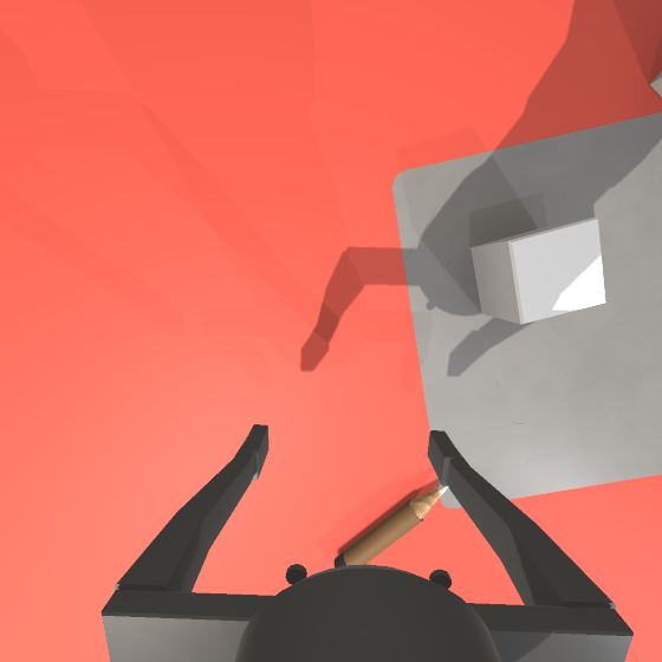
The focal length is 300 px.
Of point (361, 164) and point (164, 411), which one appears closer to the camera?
point (361, 164)

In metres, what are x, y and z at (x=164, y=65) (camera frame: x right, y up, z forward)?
(-0.095, 0.152, 0.169)

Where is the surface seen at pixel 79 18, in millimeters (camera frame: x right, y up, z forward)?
(-140, 175, 165)

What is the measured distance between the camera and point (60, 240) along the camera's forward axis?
0.189 m

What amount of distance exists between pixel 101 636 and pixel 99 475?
0.518 feet

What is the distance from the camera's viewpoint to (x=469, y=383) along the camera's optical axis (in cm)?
20.4

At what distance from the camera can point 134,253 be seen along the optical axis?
0.190m

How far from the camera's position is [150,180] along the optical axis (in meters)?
0.181

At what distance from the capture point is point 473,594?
0.786 ft

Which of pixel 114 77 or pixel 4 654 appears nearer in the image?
pixel 114 77

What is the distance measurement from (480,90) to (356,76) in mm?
72

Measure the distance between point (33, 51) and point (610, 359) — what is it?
40.2 cm

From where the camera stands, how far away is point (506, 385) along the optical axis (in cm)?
20.4

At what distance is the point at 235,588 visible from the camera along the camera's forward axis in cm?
24.1

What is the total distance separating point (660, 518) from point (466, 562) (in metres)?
0.148

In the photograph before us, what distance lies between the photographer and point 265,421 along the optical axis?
21.2cm

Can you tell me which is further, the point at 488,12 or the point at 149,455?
the point at 149,455
